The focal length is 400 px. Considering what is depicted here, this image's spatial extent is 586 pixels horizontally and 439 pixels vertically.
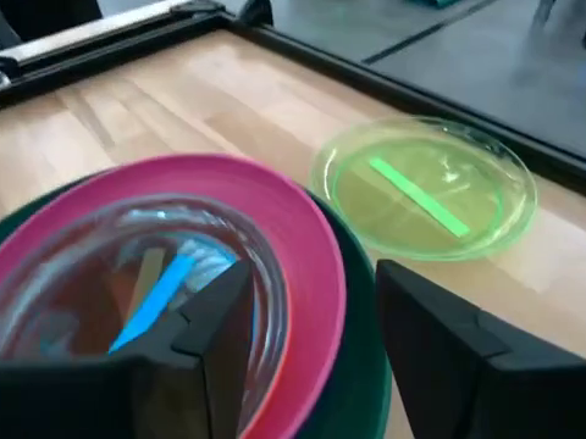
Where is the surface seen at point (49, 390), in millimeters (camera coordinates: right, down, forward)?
(-22, 15, 34)

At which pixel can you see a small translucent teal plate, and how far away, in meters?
(147, 287), 0.202 meters

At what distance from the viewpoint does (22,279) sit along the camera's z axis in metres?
0.202

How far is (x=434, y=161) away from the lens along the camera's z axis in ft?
1.086

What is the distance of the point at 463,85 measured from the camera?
85.30 inches

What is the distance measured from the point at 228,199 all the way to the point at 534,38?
2.991 metres

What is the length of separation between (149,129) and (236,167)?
7.65 inches

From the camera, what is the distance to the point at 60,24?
78.66 inches

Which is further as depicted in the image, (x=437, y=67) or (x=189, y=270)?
(x=437, y=67)

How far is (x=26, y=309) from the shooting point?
0.637 ft

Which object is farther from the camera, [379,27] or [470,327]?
[379,27]

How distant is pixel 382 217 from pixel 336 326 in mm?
143

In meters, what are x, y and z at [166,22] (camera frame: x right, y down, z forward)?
(-0.183, -0.286, 0.560)

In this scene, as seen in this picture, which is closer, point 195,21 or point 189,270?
point 189,270

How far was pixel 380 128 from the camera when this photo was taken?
14.50 inches

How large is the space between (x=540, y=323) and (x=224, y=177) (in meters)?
0.199

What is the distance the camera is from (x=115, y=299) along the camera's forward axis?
20.3cm

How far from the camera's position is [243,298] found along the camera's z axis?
3.32 inches
